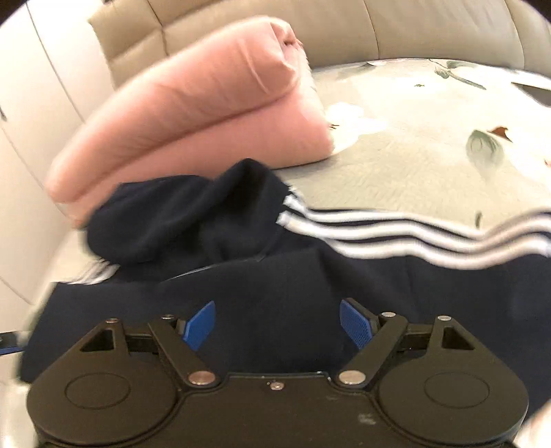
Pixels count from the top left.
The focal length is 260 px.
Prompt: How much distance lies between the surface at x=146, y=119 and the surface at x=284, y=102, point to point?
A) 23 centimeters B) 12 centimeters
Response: A

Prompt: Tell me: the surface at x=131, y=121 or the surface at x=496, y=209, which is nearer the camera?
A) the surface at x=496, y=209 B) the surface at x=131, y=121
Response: A

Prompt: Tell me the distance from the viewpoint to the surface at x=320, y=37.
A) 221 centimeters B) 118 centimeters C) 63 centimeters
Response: C

